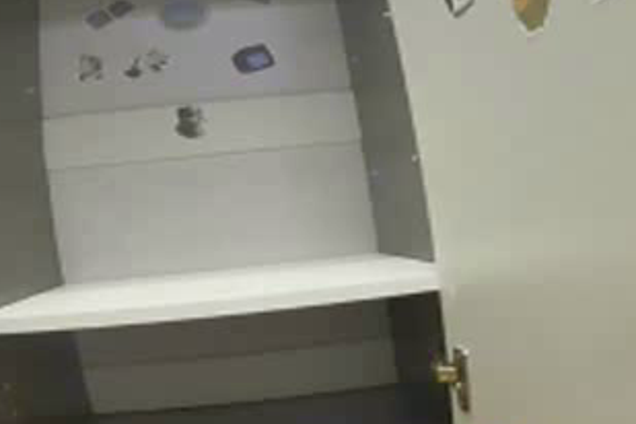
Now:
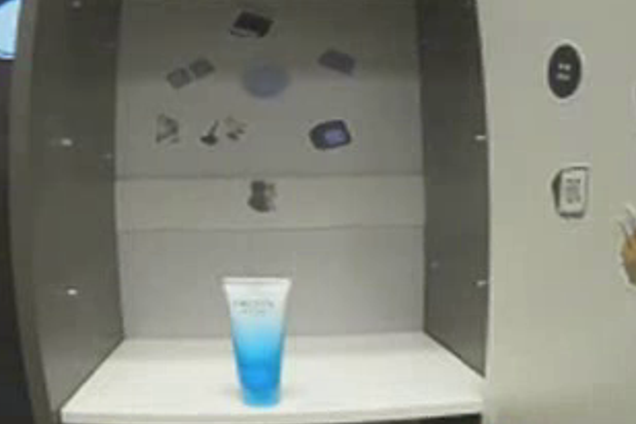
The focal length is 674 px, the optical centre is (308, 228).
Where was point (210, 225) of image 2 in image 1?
[141, 156]
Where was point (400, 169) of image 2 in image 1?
[327, 87]
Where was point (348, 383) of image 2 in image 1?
[291, 282]
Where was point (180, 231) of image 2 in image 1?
[111, 165]
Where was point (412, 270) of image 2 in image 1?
[356, 188]
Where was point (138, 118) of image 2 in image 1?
[62, 59]
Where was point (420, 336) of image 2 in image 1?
[373, 254]
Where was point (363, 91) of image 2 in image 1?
[281, 16]
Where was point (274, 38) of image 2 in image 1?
out of view
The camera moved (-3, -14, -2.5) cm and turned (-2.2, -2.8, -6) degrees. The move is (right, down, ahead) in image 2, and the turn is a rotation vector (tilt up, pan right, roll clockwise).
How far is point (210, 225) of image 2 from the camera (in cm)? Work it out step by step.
In image 1: (141, 156)
Lens distortion: too large to triangulate
Depth ≈ 81.1 cm
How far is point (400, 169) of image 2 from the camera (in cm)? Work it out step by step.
In image 1: (327, 87)
Lens distortion: too large to triangulate
Depth ≈ 83.0 cm
